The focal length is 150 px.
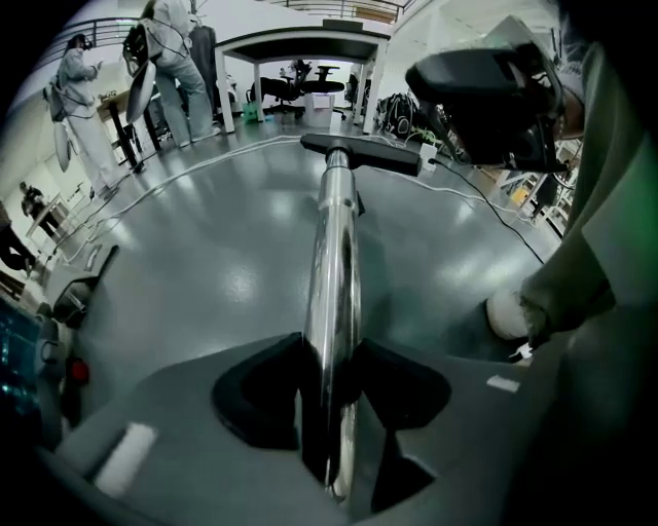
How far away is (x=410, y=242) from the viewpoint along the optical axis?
27.9 cm

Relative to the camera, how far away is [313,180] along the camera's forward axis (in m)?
0.40

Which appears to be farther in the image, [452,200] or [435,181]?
[435,181]

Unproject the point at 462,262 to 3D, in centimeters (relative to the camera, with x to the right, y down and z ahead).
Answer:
(27.5, 0.5, 26.0)

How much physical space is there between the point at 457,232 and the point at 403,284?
0.814 feet

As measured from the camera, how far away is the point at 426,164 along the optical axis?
0.59 metres

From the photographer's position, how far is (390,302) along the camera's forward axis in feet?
0.67

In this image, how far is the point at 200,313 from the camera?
17.5 centimetres

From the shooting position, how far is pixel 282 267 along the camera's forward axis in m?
0.23

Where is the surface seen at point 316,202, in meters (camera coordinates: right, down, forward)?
(-0.027, -0.129, 0.333)

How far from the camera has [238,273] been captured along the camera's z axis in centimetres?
21.7

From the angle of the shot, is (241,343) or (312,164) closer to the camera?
(241,343)

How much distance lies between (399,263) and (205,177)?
633 millimetres

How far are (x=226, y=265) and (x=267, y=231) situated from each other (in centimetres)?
9.4

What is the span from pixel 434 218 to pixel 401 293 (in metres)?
0.26

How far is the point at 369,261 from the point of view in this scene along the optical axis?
244mm

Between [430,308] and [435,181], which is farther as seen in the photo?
[435,181]

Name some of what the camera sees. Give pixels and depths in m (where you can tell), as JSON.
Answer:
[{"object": "nozzle", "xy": [363, 154], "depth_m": 0.218}, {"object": "wand", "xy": [334, 276]}]
